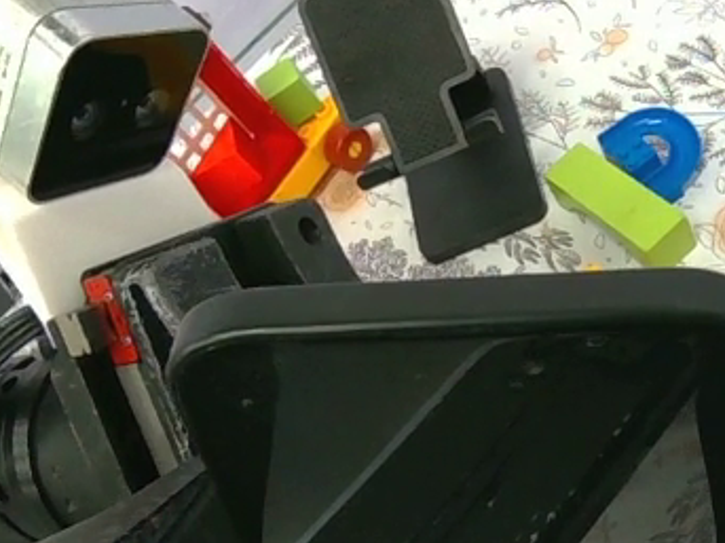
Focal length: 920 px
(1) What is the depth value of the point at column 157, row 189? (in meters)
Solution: 0.231 m.
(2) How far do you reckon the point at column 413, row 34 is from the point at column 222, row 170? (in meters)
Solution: 0.140 m.
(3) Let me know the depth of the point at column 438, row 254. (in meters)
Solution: 0.475 m.
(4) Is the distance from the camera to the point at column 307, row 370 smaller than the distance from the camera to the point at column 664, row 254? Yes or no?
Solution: Yes.
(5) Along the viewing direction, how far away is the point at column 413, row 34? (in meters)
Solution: 0.429 m.
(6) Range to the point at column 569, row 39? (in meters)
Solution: 0.522 m.
